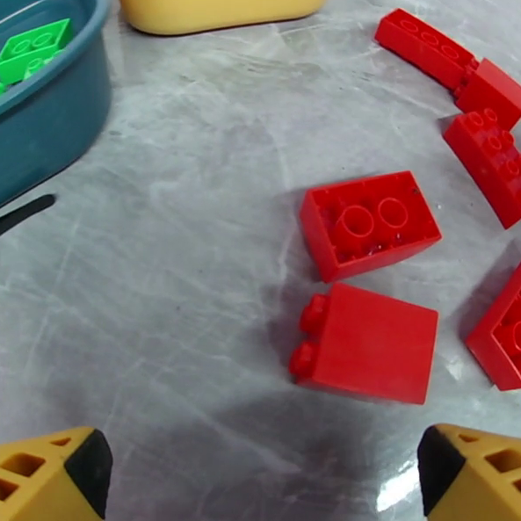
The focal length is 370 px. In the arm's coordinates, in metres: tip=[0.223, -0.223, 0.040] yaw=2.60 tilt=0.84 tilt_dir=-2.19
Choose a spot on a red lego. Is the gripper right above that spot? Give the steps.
Red lego: pixel (370, 345)
Going straight down, the gripper lands at: (265, 437)
Offset right in the image: about 0.030 m
Offset up in the image: about 0.030 m
Image right, in the arm's axes = (cos(yaw), sin(yaw)) = (cos(2.60), sin(2.60)) = (-0.857, 0.516)
Image up, in the arm's axes = (-sin(yaw), cos(yaw)) = (-0.516, -0.857)
Move = offset right * image right + offset up * image up = 0.030 * (-0.857, 0.516) + 0.030 * (-0.516, -0.857) = (-0.041, -0.010) m
New position = tip + move = (0.223, -0.223) + (-0.041, -0.010) = (0.182, -0.233) m
Distance to move = sqrt((-0.041)^2 + (-0.010)^2) = 0.042 m
Lined up (within 0.02 m)? 0.042 >= 0.02, so no
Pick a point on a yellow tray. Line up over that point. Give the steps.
Yellow tray: pixel (150, 13)
Going straight down, the gripper lands at: (265, 437)
Offset right in the image: about -0.068 m
Offset up in the image: about 0.209 m
Image right, in the arm's axes = (cos(yaw), sin(yaw)) = (cos(2.60), sin(2.60)) = (-0.857, 0.516)
Image up, in the arm's axes = (-sin(yaw), cos(yaw)) = (-0.516, -0.857)
Move = offset right * image right + offset up * image up = -0.068 * (-0.857, 0.516) + 0.209 * (-0.516, -0.857) = (-0.050, -0.214) m
New position = tip + move = (0.223, -0.223) + (-0.050, -0.214) = (0.173, -0.437) m
Distance to move = sqrt((-0.050)^2 + (-0.214)^2) = 0.220 m
Already lined up (within 0.02 m)? 0.220 >= 0.02, so no
